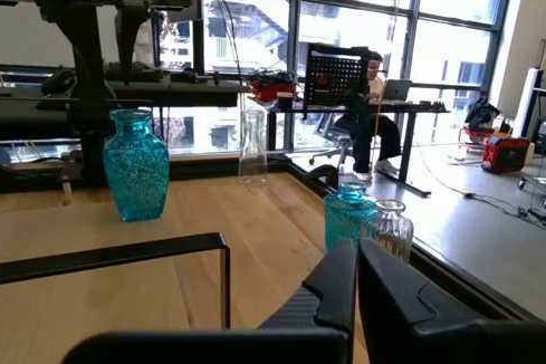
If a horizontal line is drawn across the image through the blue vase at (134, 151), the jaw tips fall below it.
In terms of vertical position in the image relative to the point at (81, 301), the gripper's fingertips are further up.
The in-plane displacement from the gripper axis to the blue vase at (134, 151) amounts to 0.22 m left and 0.04 m down.
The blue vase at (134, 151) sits 0.37 m from the gripper's fingertips.
